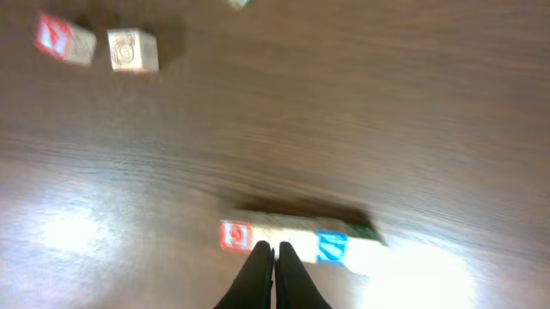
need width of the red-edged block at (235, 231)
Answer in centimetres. 3 cm.
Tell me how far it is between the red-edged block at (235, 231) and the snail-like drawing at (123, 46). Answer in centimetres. 19 cm.
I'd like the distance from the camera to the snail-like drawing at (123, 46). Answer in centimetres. 24 cm.
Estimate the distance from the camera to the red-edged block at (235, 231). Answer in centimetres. 26 cm.
